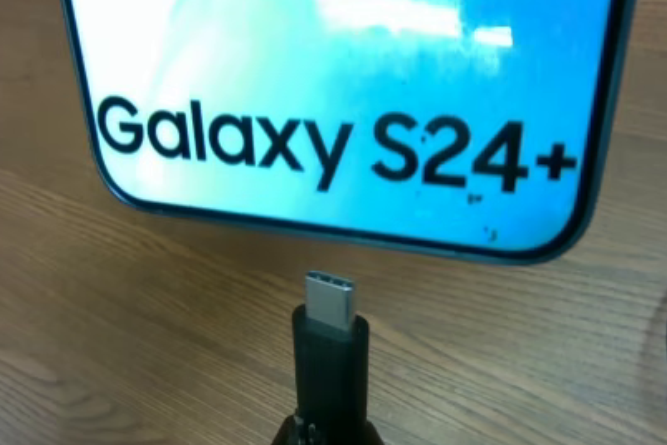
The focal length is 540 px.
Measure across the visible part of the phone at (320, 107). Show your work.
True size: about 7.3 cm
Endpoints: (85, 107), (613, 107)
Size in the image = 613 - 85 = 528 px
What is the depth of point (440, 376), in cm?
42.0
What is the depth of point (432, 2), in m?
0.061
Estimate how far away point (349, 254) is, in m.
0.471
